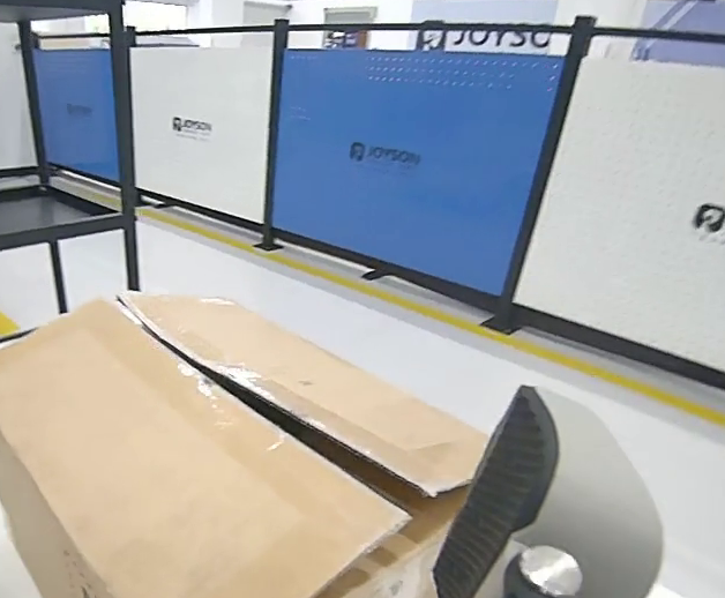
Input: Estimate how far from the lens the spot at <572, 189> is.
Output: 8.1 ft.
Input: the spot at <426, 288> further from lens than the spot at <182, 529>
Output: Yes.
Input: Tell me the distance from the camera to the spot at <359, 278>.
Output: 9.8 ft.
